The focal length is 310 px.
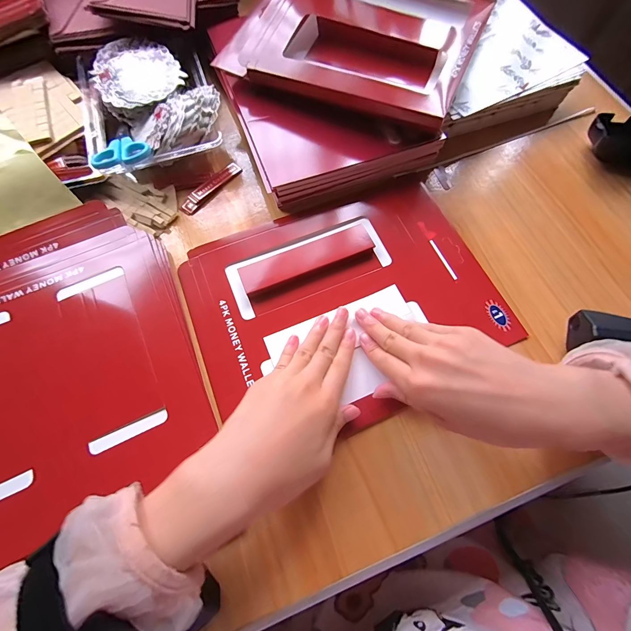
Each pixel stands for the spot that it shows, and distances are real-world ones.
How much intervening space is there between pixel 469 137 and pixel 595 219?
0.15m

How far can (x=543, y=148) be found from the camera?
13.09 inches

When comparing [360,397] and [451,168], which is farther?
[451,168]

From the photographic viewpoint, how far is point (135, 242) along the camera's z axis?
28.3 cm

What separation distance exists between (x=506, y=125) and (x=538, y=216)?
0.405 feet

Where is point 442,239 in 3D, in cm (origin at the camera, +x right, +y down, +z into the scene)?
(12.1, -7.2, 29.2)

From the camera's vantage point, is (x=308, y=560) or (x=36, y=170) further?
(x=36, y=170)

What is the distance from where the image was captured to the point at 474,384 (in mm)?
180

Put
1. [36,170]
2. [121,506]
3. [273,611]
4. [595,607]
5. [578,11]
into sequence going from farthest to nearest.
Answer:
[578,11] > [36,170] > [595,607] > [273,611] > [121,506]

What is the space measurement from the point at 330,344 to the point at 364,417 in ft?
0.20

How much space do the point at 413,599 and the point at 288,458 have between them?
7.99 inches

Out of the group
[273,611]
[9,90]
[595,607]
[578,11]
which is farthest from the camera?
[578,11]

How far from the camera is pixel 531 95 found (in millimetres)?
324

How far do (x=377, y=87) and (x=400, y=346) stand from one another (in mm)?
233

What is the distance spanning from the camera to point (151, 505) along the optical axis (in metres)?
0.15

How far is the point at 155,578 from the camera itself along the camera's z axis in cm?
13.6

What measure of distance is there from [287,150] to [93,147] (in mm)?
188

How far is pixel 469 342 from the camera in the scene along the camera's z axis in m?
0.19

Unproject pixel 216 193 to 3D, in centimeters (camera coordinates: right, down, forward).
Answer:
(-10.2, -12.6, 31.6)

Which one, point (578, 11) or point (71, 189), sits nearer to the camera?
point (71, 189)

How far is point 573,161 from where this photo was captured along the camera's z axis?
32.8 cm

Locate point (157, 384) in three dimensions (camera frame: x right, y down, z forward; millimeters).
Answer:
(-121, 53, 236)

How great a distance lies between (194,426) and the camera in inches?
8.81
